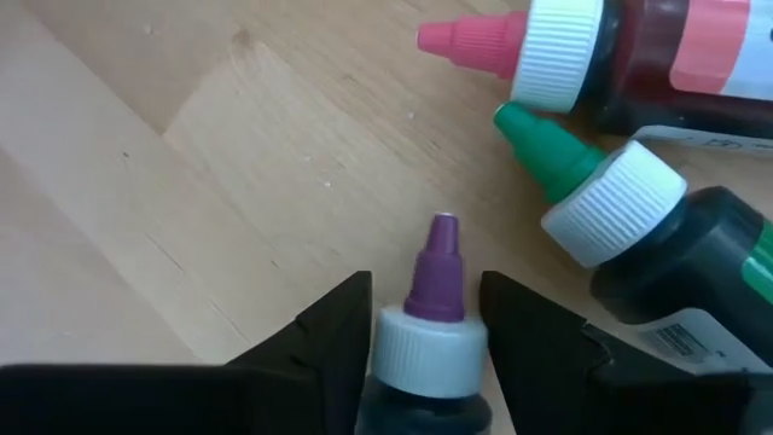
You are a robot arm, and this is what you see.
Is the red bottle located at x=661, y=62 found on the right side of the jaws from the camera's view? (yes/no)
yes
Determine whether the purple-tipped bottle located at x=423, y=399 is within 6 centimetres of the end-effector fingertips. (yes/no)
yes
